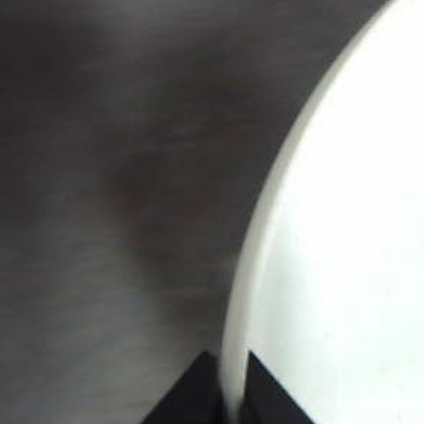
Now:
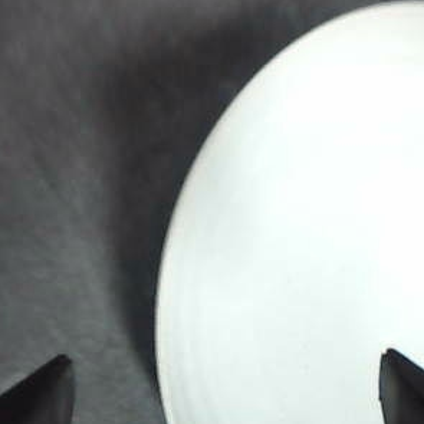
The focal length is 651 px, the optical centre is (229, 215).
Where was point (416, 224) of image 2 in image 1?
out of view
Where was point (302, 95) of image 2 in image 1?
out of view
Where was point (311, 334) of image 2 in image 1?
out of view
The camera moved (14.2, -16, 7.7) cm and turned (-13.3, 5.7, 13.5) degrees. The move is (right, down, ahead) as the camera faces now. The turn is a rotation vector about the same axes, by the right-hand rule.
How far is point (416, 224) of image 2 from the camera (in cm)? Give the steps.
Match in image 1: out of view, so can't triangulate
Depth by eye ~ 25.6 cm
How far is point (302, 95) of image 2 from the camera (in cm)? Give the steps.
Match in image 1: out of view, so can't triangulate
Depth by eye ~ 23.0 cm
